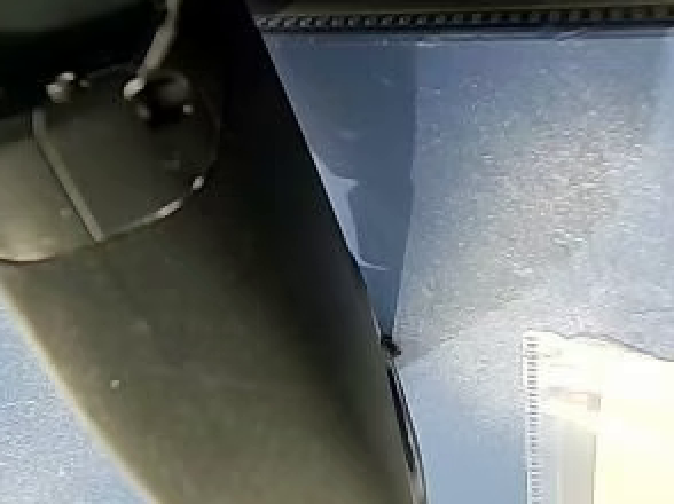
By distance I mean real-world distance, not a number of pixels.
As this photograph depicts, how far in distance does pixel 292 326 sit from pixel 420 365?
0.183 ft

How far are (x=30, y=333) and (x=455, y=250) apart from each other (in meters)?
0.062

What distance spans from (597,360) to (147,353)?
3.17 inches

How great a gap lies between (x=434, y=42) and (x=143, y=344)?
0.173ft

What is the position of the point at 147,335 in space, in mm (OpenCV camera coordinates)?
(-17, 7, 64)

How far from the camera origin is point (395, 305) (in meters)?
0.112

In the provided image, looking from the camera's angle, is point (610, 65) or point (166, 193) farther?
point (610, 65)

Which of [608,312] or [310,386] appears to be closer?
[310,386]

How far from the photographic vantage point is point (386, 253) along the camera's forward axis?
107 millimetres

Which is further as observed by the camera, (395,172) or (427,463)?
(427,463)

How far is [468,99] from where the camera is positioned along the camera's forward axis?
92 millimetres

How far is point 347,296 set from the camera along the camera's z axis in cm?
7.6

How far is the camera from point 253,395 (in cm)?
6.9

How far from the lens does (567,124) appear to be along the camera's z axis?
92mm

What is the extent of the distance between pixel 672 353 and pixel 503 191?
4.3 cm

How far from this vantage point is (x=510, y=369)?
4.69 inches

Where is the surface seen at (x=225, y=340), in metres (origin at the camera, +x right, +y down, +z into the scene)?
(-0.010, 0.008, 0.065)

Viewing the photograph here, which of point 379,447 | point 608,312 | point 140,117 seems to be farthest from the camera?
point 608,312

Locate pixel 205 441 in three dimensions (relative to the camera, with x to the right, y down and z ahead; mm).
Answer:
(-13, 18, 71)

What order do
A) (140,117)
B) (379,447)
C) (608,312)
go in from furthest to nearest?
(608,312)
(379,447)
(140,117)

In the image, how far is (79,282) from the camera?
0.198ft

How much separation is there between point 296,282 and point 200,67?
2.3cm

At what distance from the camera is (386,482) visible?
0.086 m
